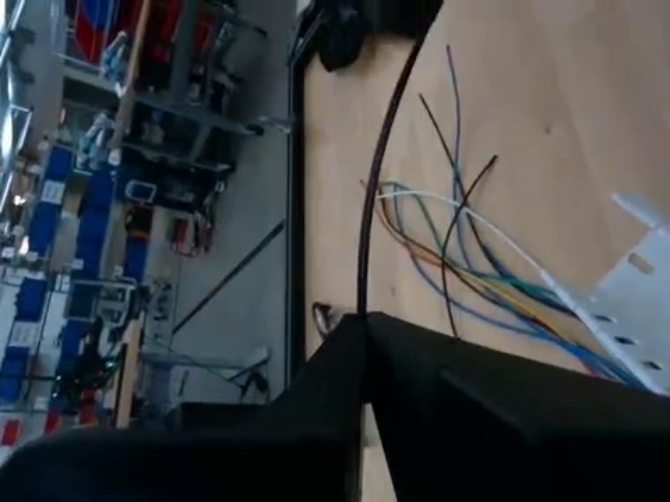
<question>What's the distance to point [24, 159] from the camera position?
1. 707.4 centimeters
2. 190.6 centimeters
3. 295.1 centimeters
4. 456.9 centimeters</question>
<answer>4</answer>
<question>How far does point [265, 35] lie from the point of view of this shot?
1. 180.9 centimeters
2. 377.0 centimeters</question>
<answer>2</answer>
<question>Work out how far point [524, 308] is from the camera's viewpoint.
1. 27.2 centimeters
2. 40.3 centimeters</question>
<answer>1</answer>
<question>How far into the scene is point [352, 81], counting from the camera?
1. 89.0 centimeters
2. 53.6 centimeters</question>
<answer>2</answer>
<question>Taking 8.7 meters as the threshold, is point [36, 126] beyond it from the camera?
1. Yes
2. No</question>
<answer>2</answer>
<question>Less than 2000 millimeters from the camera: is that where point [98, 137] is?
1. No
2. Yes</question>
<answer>1</answer>
